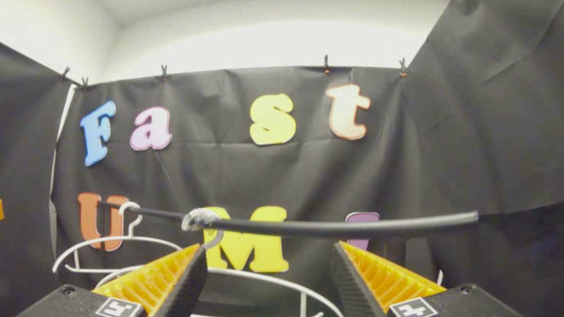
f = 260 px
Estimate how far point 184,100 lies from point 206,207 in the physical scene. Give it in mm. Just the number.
500
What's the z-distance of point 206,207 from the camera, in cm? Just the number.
87.6
